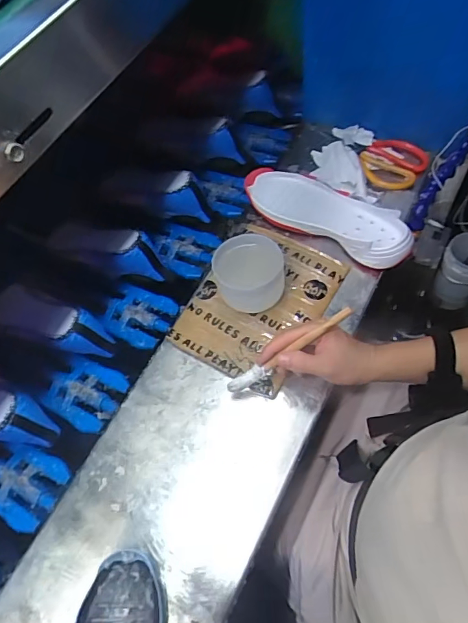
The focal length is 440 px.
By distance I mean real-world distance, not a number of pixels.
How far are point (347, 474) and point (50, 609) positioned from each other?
361 millimetres

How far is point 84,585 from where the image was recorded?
499 millimetres

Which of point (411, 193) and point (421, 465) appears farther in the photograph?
point (411, 193)

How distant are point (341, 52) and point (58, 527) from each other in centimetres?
93.6

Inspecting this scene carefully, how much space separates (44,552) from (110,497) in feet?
0.303

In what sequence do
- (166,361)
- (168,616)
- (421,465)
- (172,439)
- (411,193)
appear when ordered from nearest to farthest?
(421,465) → (168,616) → (172,439) → (166,361) → (411,193)

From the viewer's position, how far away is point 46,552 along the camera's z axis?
20.48 inches

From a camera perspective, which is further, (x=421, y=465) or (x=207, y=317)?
(x=207, y=317)

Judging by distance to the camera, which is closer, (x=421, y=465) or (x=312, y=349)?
(x=421, y=465)

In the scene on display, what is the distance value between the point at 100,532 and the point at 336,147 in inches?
27.01

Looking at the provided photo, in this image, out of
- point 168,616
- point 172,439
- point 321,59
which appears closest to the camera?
point 168,616

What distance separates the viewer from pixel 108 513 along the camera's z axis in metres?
0.533

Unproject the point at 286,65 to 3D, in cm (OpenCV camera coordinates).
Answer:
(11.1, -52.4, 94.5)

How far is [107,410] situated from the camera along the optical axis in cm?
64.3

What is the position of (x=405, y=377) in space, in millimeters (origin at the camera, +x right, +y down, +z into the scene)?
(203, 79, 527)

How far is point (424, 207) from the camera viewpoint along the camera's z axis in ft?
2.114

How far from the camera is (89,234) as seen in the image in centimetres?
74.0

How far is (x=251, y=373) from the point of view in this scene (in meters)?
0.547

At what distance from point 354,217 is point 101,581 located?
0.585 m

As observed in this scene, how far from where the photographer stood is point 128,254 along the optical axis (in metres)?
0.670

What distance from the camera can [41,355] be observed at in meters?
0.699

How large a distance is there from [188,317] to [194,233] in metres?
0.203

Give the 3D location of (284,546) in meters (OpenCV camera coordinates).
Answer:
(0.068, 0.321, 0.605)
